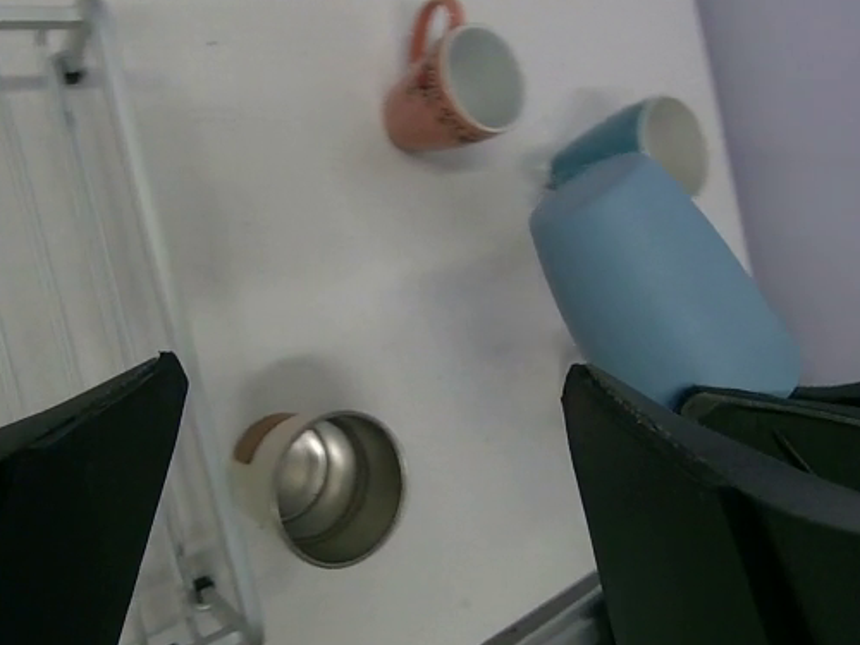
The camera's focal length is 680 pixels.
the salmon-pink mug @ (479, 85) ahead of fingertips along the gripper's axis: 31.0 cm
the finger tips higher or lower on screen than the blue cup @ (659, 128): lower
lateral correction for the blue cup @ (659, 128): right
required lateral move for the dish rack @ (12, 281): left
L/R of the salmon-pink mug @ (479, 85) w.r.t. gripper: right
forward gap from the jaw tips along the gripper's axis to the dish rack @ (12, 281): 13.7 cm
